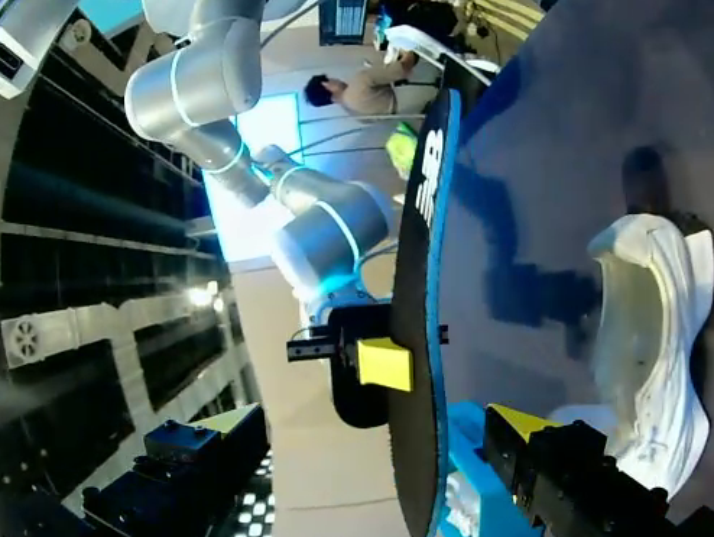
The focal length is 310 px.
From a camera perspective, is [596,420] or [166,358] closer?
[596,420]

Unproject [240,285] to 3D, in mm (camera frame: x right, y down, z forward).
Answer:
(-899, 122, 2243)

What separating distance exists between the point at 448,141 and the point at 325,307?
246 millimetres

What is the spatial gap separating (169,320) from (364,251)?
6762mm

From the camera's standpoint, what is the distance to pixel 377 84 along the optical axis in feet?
5.04

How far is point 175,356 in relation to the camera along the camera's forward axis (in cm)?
568.7

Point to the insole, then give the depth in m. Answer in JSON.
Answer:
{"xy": [416, 301], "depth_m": 0.133}

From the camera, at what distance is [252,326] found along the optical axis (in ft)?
7.51

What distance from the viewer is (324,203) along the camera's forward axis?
425mm

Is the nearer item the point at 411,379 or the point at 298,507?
the point at 411,379

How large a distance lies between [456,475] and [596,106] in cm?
77.7

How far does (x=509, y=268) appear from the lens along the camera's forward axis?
0.48 meters

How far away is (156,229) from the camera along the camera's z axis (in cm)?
545.4

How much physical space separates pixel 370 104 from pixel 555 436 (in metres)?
1.88

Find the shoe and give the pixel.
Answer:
(654,332)

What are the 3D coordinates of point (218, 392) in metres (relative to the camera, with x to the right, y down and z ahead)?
(-3.635, 3.129, 6.890)

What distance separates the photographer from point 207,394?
254.05 inches

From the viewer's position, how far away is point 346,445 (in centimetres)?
231.8

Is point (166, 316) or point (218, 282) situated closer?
point (166, 316)
